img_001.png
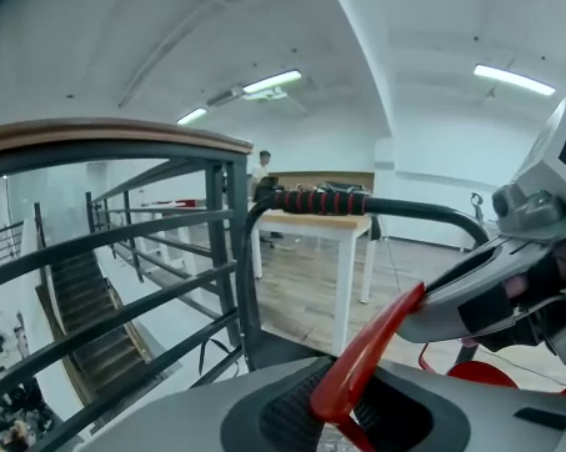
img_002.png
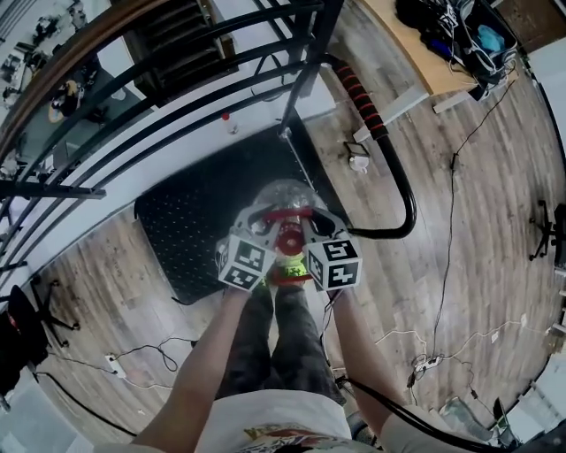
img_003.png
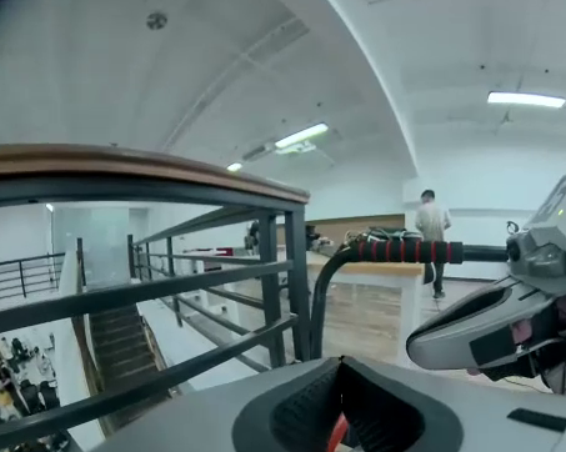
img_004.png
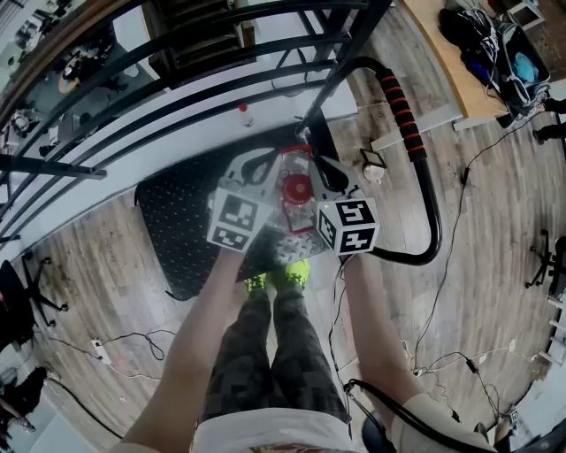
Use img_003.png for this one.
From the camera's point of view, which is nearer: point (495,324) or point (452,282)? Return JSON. {"answer": "point (495,324)"}
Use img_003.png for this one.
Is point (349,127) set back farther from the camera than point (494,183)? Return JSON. {"answer": true}
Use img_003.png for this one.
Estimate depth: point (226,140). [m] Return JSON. {"answer_m": 4.82}
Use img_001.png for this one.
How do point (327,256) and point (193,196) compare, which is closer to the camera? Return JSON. {"answer": "point (327,256)"}
